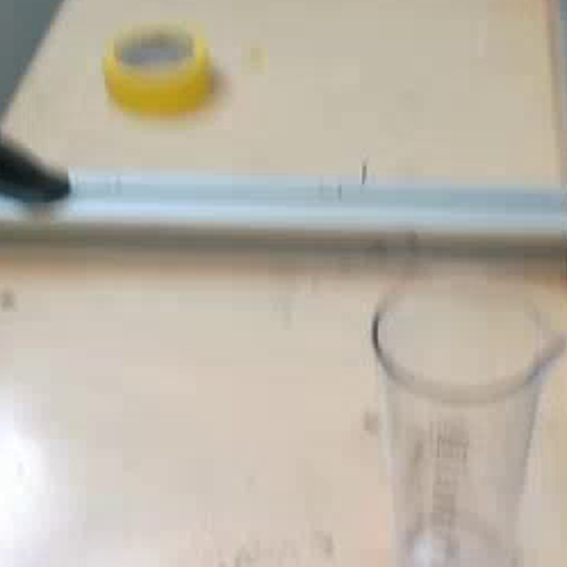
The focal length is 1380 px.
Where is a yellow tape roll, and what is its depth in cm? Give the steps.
Location: (160, 76)
Endpoints: (105, 70), (210, 70)
Size in the image = 210 − 105 = 105 px
Actual size ≈ 5.3 cm
Distance = focal length × actual size ÷ size in the image = 1380 × 5.3 ÷ 105 = 69.7 cm
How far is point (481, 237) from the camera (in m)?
0.581
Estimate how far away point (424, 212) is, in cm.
59.0
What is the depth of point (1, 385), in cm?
55.2
